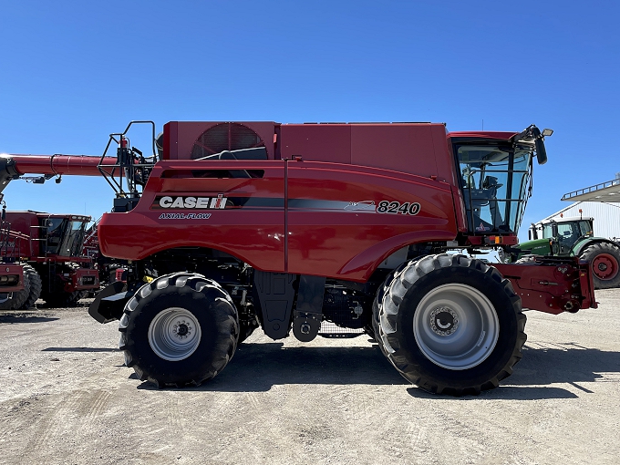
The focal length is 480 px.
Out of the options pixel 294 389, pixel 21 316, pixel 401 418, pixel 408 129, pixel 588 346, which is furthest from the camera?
pixel 21 316

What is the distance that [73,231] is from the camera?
18421 millimetres

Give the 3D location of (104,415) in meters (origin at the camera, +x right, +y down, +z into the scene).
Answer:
(-1.74, 1.54, 4.11)

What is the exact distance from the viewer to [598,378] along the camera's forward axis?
17.7ft

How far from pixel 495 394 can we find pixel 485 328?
671 mm

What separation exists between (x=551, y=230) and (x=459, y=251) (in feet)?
52.3

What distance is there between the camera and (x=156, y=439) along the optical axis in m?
3.58

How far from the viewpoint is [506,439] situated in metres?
3.62

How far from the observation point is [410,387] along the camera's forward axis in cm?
515

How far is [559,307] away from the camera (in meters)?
6.10

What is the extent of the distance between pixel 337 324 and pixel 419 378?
127 cm

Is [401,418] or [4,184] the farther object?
[4,184]

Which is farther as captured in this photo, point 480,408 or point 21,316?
point 21,316

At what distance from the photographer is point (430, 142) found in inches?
231

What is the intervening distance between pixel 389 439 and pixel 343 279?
2267mm

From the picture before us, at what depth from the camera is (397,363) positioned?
4936 millimetres

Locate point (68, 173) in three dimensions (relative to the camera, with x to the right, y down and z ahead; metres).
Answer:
(-3.77, -0.92, 7.49)

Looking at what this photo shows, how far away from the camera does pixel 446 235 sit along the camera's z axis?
5607mm

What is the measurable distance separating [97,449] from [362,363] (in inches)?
145

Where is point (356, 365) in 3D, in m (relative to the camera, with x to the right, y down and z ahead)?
(0.60, 1.69, 6.25)

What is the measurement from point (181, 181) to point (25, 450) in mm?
3118

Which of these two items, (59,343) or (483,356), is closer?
(483,356)

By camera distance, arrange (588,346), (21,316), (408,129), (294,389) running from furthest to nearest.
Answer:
1. (21,316)
2. (588,346)
3. (408,129)
4. (294,389)
